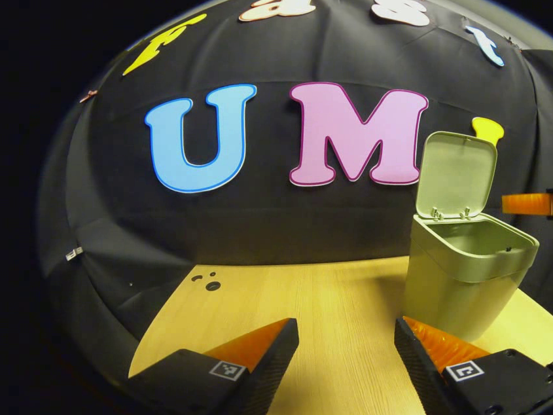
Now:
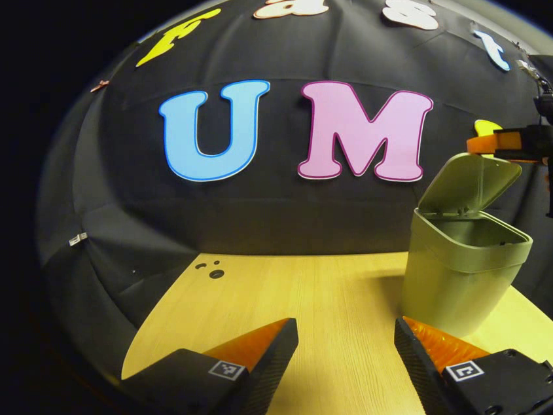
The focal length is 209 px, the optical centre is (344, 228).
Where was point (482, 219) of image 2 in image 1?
[484, 222]
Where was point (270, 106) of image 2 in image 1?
[258, 111]
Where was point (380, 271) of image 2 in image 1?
[380, 277]
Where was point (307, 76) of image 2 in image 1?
[296, 78]
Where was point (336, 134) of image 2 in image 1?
[327, 138]
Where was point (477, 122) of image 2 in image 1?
[474, 120]
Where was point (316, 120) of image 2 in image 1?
[306, 123]
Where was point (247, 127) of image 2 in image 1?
[234, 134]
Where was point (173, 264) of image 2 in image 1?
[169, 276]
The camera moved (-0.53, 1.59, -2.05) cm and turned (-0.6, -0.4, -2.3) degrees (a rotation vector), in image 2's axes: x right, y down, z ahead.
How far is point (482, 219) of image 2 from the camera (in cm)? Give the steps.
Match in image 1: (484, 222)
Lens distortion: too large to triangulate
Estimated depth: about 41.8 cm
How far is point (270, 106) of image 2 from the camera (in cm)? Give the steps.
Match in image 1: (258, 111)
Lens distortion: too large to triangulate
Estimated depth: about 40.6 cm
